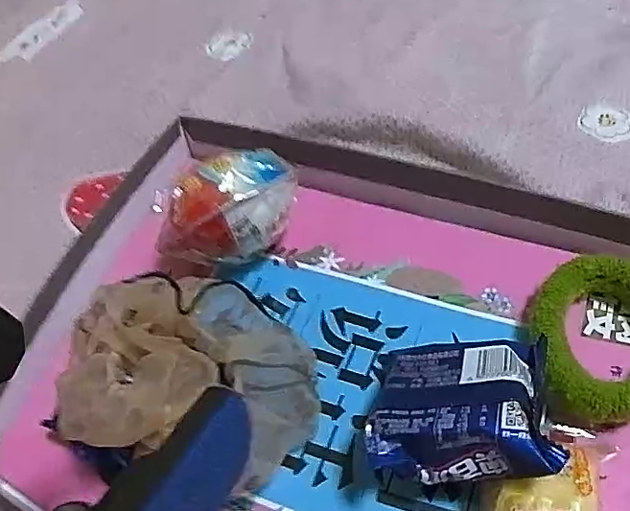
Query: quick q: the spot at <24, 275> under 500 mm from the cam? Format: JSON
Result: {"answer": true}
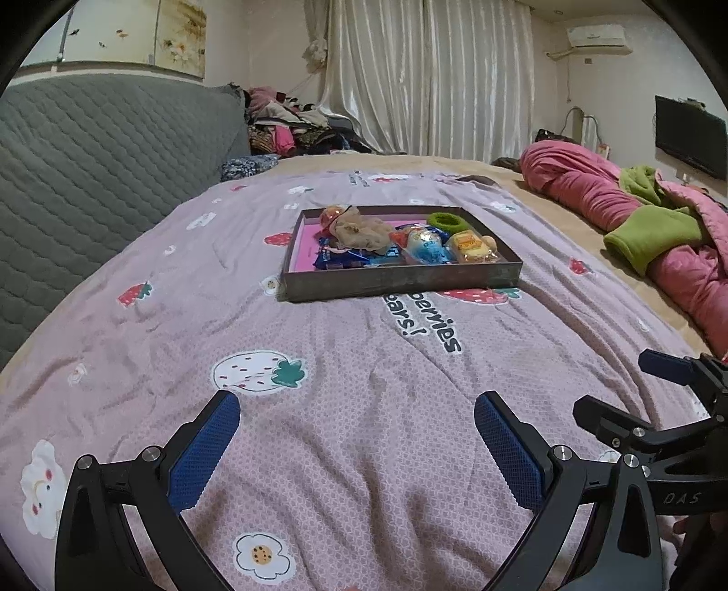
Query: quick q: the spot at <310, 502> under 50 mm from the cam? Format: JSON
Result: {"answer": false}
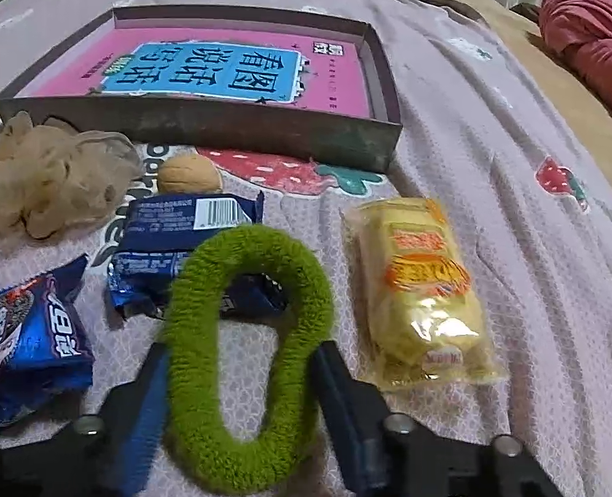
Query: quick q: the spot at <249, 394> under 90 mm from the cam? Format: JSON
Result: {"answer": false}
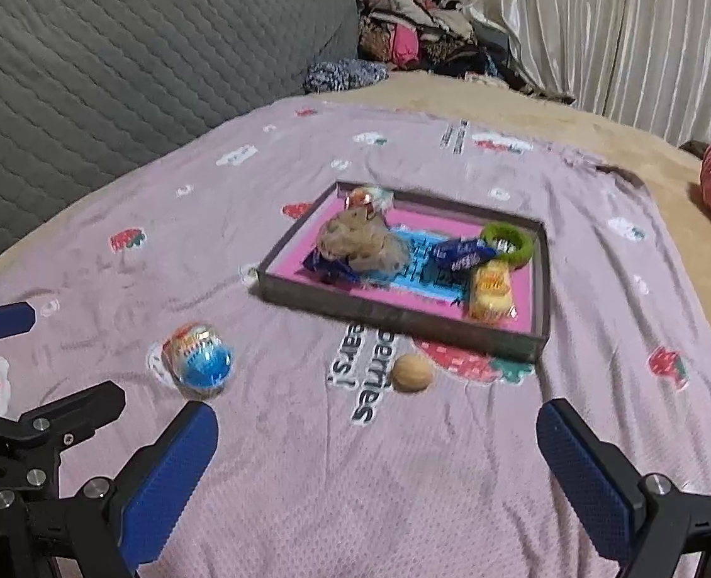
Query: quick q: the spot at <496, 533> under 90 mm from the cam? Format: JSON
Result: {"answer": false}
